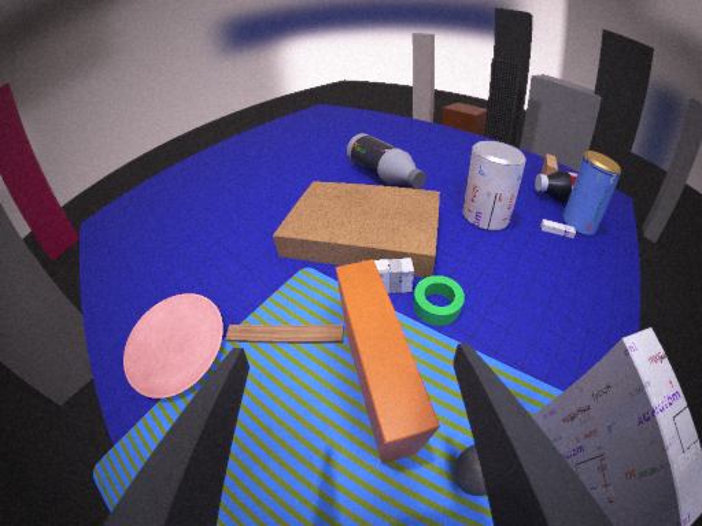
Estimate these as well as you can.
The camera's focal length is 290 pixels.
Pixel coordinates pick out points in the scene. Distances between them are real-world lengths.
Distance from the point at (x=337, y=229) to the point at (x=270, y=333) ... 6 in
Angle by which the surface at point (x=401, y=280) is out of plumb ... 0°
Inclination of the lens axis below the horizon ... 44°
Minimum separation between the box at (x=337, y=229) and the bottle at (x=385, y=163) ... 1 in
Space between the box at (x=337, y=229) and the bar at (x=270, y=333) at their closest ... 3 in
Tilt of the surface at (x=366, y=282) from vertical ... 90°
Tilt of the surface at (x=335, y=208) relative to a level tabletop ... 0°
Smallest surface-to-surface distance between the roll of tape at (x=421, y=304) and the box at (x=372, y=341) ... 2 in
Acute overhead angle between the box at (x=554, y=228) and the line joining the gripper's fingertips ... 23°
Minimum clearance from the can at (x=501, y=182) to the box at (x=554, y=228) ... 2 in
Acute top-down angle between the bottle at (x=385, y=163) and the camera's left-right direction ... 59°
